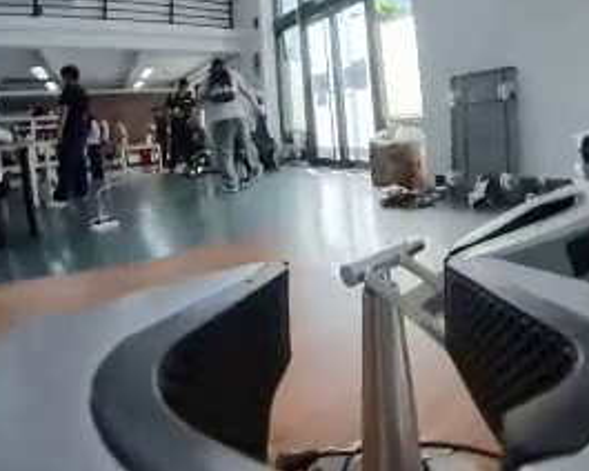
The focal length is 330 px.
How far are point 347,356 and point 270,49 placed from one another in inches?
234.72

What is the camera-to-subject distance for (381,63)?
3.76 meters

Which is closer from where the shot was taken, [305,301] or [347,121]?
[305,301]

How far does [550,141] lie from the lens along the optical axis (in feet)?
7.02

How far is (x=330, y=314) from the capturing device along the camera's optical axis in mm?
665

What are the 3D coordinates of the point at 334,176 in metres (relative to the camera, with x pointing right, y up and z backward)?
(0.528, 0.772, -4.533)

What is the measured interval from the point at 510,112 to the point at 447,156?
822 millimetres

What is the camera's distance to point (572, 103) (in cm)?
187.8

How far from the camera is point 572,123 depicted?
6.353 feet

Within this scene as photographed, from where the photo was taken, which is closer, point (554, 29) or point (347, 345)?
point (347, 345)

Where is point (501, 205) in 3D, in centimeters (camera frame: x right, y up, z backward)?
(169.7, 14.8, -252.7)

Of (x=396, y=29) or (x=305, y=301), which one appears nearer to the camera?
(x=305, y=301)

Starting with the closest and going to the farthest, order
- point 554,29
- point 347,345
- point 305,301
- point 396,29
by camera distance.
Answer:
point 347,345, point 305,301, point 554,29, point 396,29

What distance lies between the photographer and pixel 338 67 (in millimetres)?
4411

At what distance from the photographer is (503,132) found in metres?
2.37

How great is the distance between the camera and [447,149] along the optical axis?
2999mm

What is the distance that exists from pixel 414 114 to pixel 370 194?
3.829 ft

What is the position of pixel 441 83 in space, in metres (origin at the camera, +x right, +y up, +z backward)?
(1.410, 1.405, -2.799)

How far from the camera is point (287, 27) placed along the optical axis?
5.09 metres

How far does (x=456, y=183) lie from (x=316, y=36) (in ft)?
11.06

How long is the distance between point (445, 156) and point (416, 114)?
0.88 meters

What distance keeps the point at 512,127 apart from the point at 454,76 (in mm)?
744

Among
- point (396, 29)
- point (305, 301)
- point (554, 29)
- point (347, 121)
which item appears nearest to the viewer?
point (305, 301)
